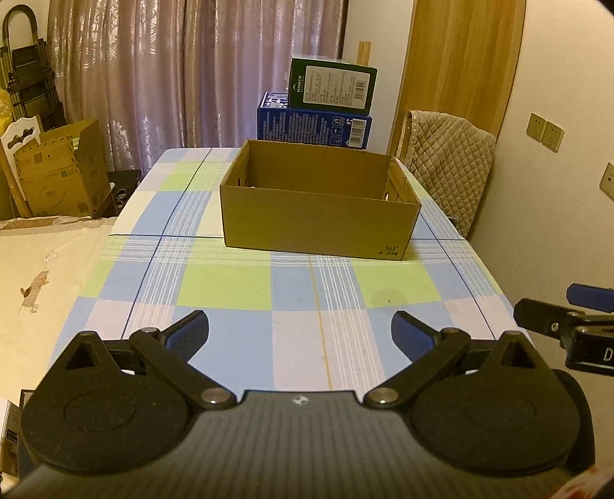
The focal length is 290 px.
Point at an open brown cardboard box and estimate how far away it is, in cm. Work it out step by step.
Position in the image: (318, 218)
Endpoints: (220, 191), (420, 208)
Size in the image = sqrt((420 - 220)^2 + (208 - 191)^2) = 201 px
Real size ≈ 33.2 cm
Depth = focal length * real size / size in the image = 290 * 33.2 / 201 = 47.9 cm
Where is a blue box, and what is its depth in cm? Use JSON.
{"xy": [315, 125], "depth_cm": 65.8}
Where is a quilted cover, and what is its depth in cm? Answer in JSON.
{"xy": [445, 161], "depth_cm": 91.0}
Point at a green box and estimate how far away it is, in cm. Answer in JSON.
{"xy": [331, 86], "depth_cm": 59.9}
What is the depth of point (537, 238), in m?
0.77
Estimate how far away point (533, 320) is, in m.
0.13
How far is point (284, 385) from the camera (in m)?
0.33
